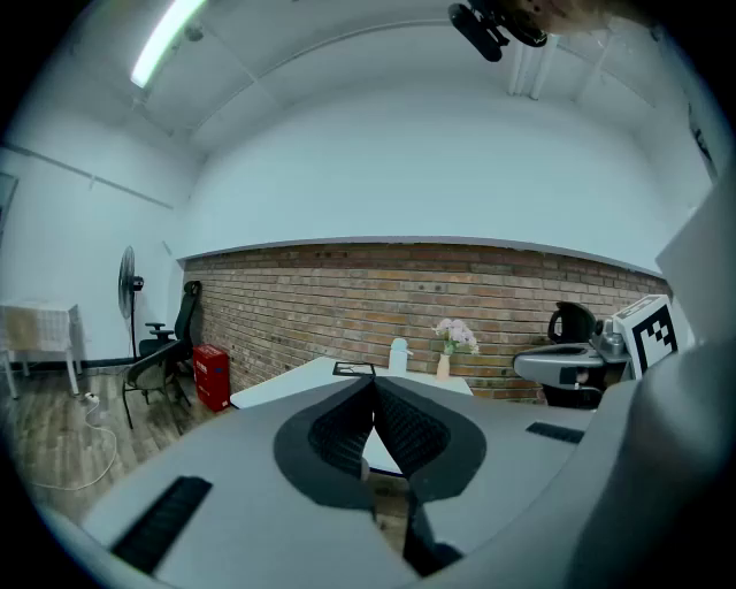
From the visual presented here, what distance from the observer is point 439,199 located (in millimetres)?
721

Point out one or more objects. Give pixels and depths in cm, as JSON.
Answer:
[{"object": "table", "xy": [300, 380], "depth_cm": 64.1}]

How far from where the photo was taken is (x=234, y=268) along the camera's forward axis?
1.322 m

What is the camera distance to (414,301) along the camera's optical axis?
87.2 centimetres

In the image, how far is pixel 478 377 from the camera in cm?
73.7

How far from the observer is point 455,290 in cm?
81.9

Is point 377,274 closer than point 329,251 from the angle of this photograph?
Yes

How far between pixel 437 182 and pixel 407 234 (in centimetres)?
30.9

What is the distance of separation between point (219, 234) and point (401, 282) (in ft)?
5.369

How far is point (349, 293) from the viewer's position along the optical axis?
978 mm

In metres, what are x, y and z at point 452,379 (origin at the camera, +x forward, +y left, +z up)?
(0.745, -0.405, -0.418)

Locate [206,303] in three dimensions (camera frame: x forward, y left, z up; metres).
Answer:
(1.435, 1.708, -0.106)

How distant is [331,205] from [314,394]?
38.92 inches

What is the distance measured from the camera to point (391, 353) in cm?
79.7

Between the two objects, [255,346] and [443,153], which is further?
[255,346]

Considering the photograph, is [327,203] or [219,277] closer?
[327,203]

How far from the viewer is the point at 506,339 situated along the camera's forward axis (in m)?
0.719

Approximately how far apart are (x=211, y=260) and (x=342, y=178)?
168.9 cm
